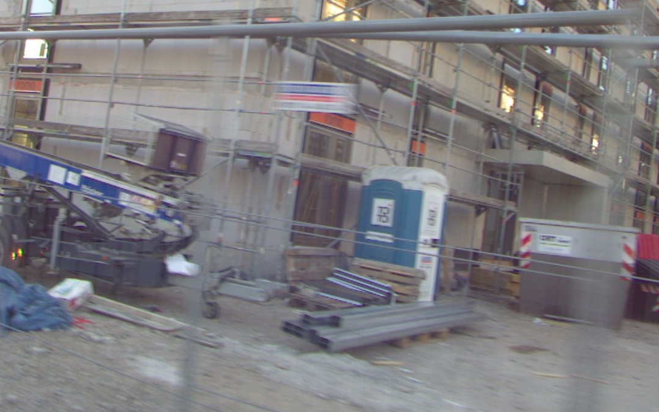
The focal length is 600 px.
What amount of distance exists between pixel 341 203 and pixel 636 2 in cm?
1113

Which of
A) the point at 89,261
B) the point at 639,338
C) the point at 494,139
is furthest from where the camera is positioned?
the point at 494,139

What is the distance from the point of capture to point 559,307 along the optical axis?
38.9 feet

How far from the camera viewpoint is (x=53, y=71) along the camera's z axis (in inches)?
476

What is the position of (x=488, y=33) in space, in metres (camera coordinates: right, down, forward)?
(0.36, -0.39, 1.47)

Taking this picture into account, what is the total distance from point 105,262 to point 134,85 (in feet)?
17.2

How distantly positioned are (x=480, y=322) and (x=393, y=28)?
8.32 metres

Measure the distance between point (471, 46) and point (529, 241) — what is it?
10240mm

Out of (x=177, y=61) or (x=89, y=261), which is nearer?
(x=89, y=261)

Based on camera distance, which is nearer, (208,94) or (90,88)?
(208,94)

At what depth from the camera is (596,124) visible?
23.6 meters

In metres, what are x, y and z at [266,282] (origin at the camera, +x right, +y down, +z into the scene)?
(-1.13, 1.29, 10.60)

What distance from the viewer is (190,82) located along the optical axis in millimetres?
10824

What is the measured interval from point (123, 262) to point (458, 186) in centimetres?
1105

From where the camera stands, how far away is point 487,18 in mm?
1417

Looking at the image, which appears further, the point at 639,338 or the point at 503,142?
the point at 503,142

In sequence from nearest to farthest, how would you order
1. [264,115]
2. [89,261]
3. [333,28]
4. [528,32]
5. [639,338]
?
[528,32] → [333,28] → [89,261] → [264,115] → [639,338]

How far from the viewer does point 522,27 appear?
5.13 feet

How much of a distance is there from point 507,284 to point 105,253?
10902mm

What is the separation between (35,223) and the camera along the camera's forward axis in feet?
26.7

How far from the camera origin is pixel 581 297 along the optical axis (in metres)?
11.6

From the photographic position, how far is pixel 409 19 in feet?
4.79

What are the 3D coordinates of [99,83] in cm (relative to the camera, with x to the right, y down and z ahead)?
(-469, -239, 1164)
